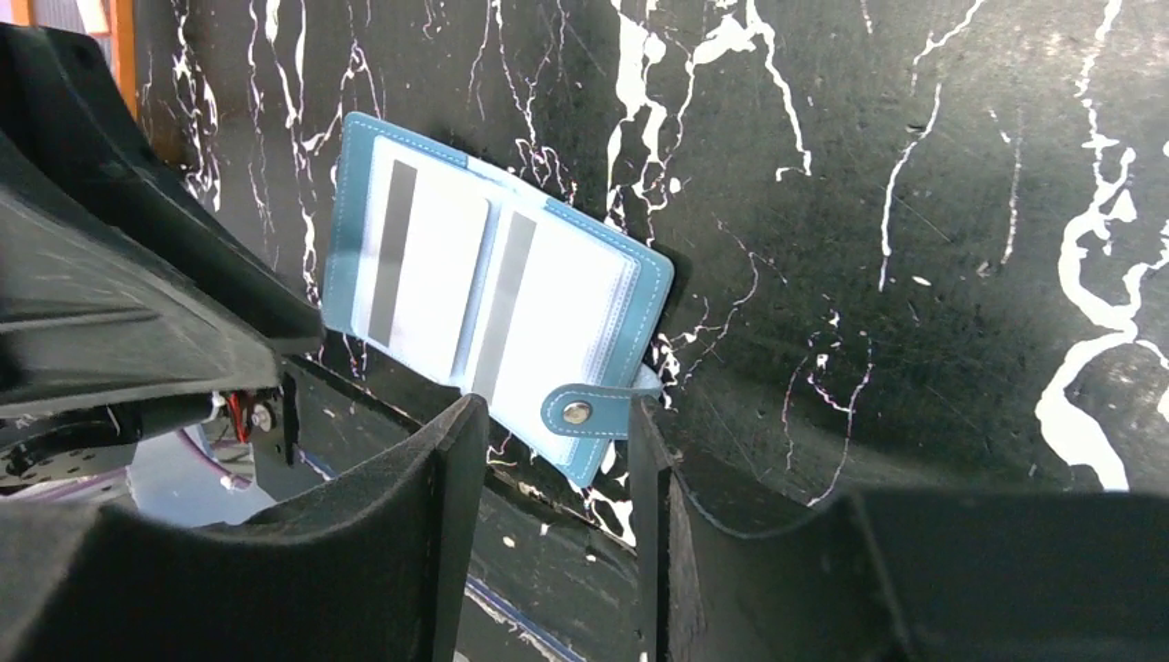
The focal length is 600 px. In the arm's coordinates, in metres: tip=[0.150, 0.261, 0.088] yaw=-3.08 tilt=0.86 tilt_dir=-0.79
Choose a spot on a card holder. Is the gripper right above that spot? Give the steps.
Card holder: pixel (505, 295)
Where the gripper would land: (692, 341)
Gap right in the image: about -0.076 m
Gap up in the image: about 0.010 m
Image right, in the arm's axes = (cos(yaw), sin(yaw)) = (cos(-3.08), sin(-3.08)) = (-0.998, -0.062)
Image up, in the arm's axes = (-sin(yaw), cos(yaw)) = (0.062, -0.998)
Move = gap right * image right + gap up * image up = -0.076 * (-0.998, -0.062) + 0.010 * (0.062, -0.998) = (0.076, -0.005) m
Target = tip + move = (0.150, 0.261) + (0.076, -0.005) = (0.226, 0.256) m
Length of the move = sqrt(0.076^2 + (-0.005)^2) = 0.076 m
Lined up (within 0.02 m)? 0.076 >= 0.02, so no
